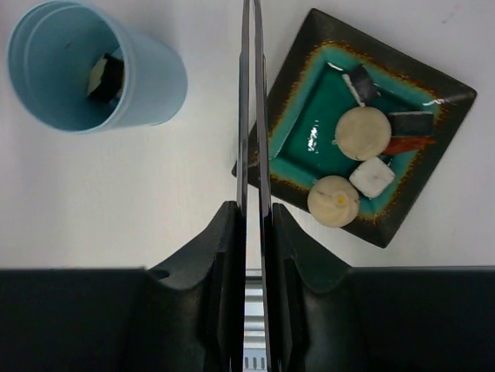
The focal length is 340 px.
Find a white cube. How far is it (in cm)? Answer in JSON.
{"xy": [372, 178], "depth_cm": 38.1}
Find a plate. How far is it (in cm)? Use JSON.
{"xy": [451, 94], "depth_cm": 37.0}
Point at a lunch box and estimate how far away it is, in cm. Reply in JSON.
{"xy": [109, 79], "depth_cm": 36.6}
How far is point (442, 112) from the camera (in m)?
0.378
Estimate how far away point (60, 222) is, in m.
0.461
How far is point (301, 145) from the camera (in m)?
0.406
